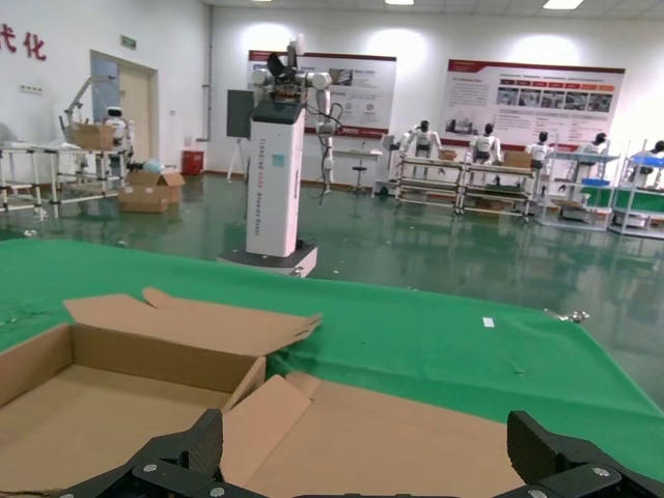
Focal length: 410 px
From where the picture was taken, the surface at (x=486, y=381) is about 0.52 metres away.
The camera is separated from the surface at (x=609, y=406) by 0.49 metres.
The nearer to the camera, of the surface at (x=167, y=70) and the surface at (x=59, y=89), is the surface at (x=59, y=89).
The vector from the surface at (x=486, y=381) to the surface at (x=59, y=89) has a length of 5.91 metres.
